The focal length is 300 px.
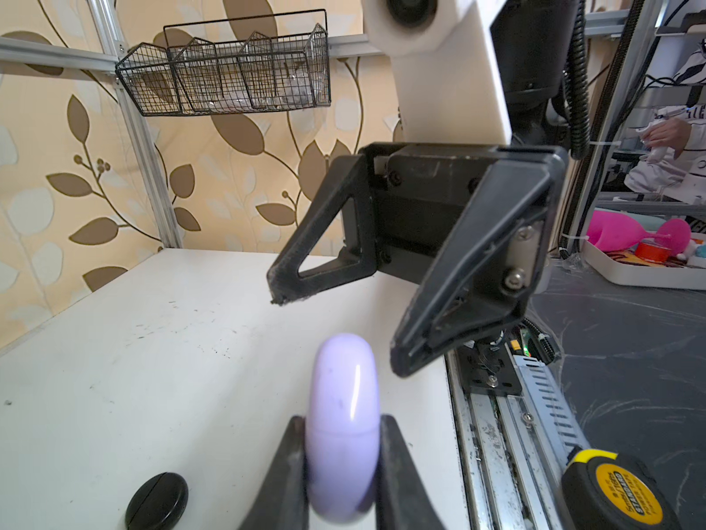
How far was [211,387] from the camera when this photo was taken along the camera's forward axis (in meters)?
0.390

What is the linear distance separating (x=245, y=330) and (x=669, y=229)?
0.881 metres

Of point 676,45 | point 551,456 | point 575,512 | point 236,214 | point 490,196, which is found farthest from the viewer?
point 236,214

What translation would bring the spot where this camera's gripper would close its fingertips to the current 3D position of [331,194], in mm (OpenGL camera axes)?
(-6, 82, -45)

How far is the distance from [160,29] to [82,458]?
758 millimetres

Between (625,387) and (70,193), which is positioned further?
(70,193)

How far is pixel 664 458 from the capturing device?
305mm

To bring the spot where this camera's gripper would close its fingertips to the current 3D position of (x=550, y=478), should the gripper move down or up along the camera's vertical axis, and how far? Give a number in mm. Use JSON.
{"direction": "down", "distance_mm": 142}

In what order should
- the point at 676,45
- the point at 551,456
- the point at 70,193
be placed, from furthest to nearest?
1. the point at 70,193
2. the point at 676,45
3. the point at 551,456

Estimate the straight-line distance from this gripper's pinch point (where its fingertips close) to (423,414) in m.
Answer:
0.296

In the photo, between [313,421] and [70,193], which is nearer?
[313,421]

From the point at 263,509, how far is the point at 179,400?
393 millimetres

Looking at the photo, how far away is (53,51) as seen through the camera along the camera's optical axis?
52.4 centimetres

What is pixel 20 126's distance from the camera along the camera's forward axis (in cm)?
50.2

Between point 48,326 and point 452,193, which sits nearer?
point 452,193

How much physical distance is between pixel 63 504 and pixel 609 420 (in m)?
0.572

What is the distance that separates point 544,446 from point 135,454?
43.8 cm

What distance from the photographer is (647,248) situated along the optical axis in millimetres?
632

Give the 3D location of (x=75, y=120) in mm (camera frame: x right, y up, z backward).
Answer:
(-573, 278, -589)

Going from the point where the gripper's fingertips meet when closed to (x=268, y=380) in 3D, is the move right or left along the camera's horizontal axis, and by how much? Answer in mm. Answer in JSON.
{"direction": "left", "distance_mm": 111}

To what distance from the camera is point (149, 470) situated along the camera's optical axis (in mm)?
300

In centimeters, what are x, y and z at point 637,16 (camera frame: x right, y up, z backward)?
(45.8, 37.5, -49.1)

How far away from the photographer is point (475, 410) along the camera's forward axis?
35.5 cm

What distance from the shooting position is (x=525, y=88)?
0.547ft

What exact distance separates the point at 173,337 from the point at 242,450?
25.2 cm

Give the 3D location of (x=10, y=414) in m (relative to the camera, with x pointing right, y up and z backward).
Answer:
(-0.434, -0.177, -0.359)

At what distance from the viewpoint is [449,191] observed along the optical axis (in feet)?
0.441
